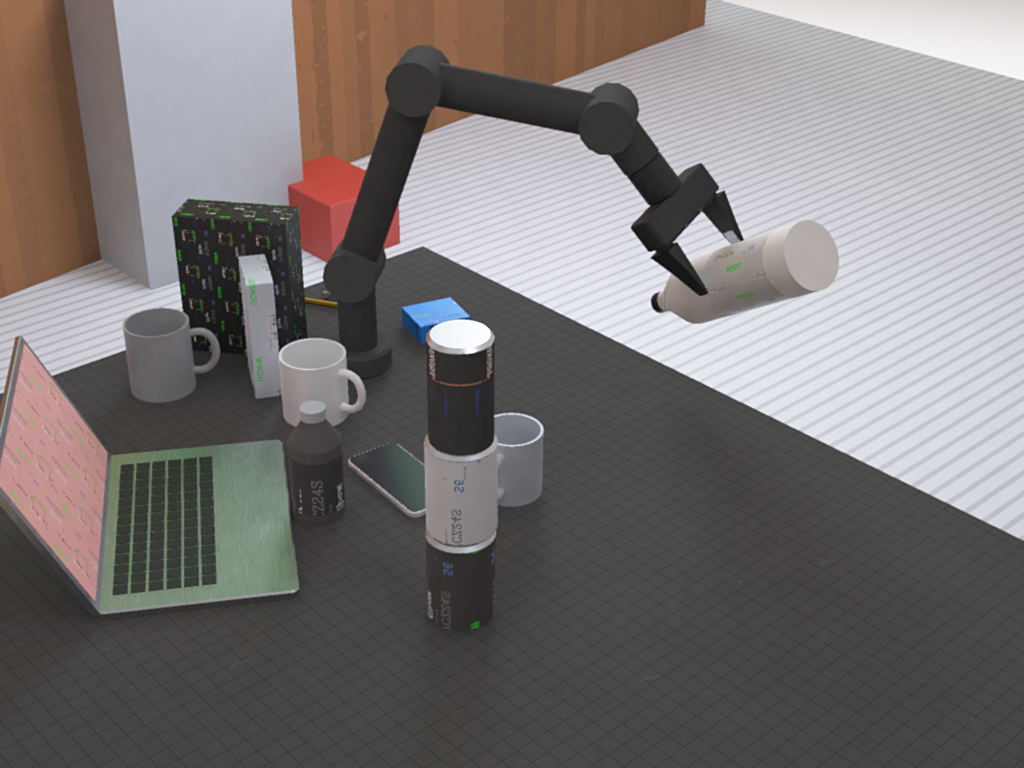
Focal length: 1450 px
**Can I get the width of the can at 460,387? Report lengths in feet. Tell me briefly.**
0.2 feet wide.

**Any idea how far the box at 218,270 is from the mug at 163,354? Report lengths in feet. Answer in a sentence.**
That's roughly 0.5 feet.

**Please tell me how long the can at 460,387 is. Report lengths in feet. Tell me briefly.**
About 0.4 feet, I think.

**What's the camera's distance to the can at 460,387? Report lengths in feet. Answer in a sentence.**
I'd say 4.5 feet.

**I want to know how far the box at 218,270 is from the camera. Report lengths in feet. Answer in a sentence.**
Its depth is about 6.6 feet.

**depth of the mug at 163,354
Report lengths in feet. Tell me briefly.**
Around 6.3 feet.

